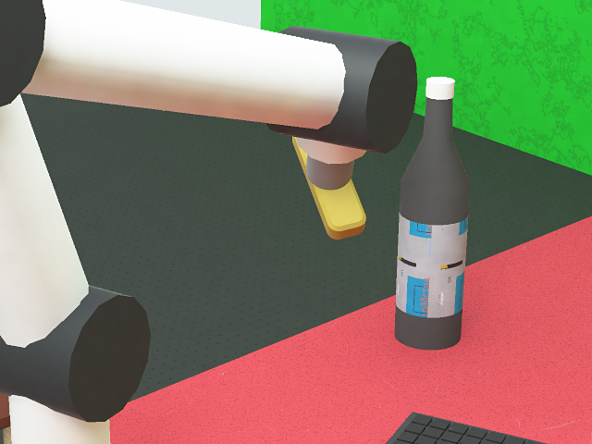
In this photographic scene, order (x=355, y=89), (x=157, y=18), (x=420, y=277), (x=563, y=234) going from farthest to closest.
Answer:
(x=563, y=234)
(x=420, y=277)
(x=355, y=89)
(x=157, y=18)

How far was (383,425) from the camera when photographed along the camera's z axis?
1.359 m

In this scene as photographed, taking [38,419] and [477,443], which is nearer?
[38,419]

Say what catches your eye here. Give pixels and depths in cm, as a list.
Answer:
- bottle (433, 231): 146.8 cm

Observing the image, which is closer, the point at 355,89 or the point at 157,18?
the point at 157,18

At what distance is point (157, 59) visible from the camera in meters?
1.050

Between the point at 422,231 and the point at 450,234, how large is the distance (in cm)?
3.0

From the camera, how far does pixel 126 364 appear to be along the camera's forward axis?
111.7cm

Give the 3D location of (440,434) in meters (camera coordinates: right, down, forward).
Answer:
(0.140, 0.205, 1.309)

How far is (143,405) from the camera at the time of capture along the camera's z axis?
1.392m

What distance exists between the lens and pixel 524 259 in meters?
1.772

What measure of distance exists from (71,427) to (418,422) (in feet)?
1.234

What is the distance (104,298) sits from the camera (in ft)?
3.548

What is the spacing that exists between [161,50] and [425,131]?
0.475 metres

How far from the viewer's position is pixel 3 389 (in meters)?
1.114

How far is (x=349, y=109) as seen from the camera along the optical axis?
123.8 cm

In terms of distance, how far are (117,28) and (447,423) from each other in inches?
21.34

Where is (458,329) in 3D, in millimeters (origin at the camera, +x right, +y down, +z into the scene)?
(183, 122, 1529)
